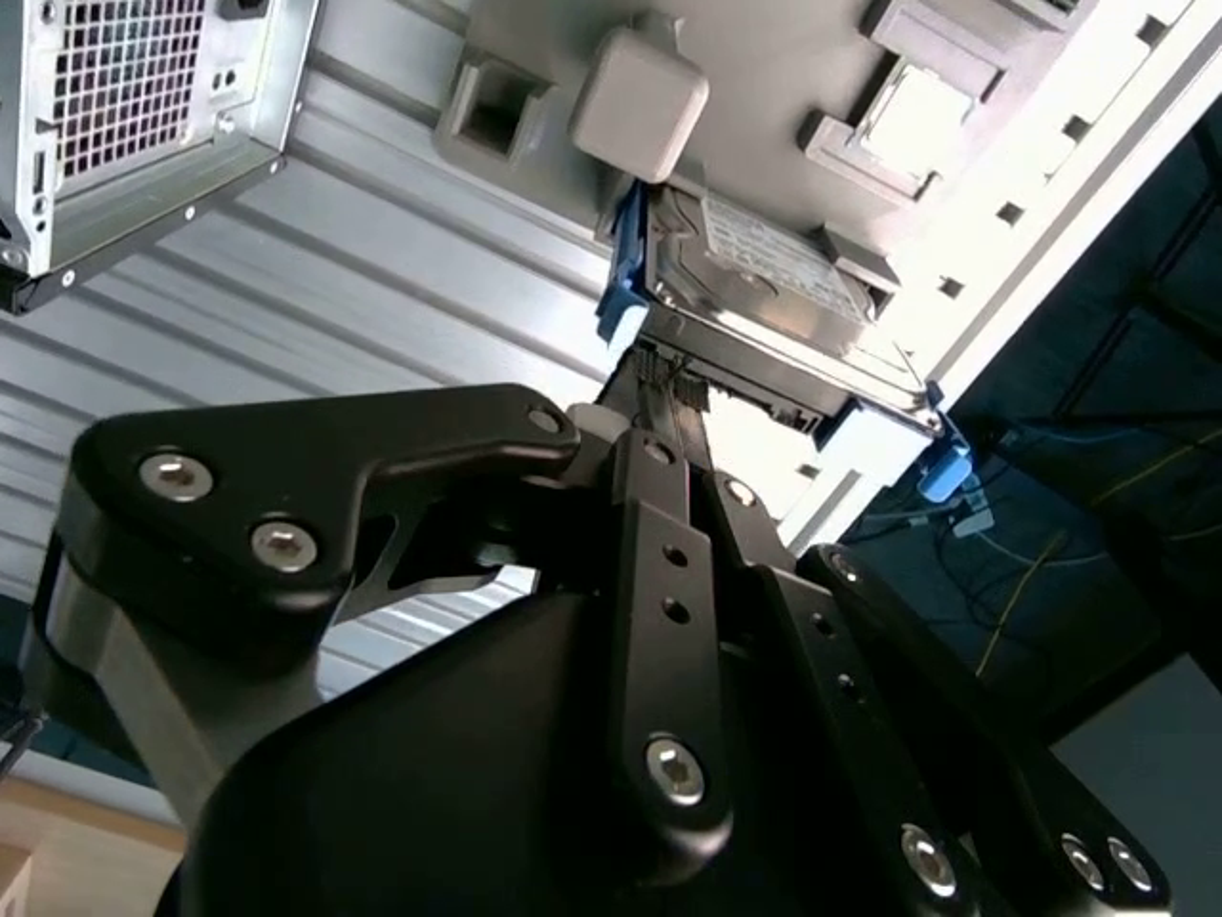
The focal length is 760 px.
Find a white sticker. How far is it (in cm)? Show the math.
Location: (760, 249)
Endpoints: (704, 220), (848, 292)
Size in the image = √((848 − 704)² + (292 − 220)²) = 161 px
Actual size ≈ 6.1 cm
Distance = focal length × actual size ÷ size in the image = 760 × 6.1 ÷ 161 = 28.8 cm
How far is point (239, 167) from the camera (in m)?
0.30
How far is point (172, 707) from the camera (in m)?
0.07
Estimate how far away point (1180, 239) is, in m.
1.10
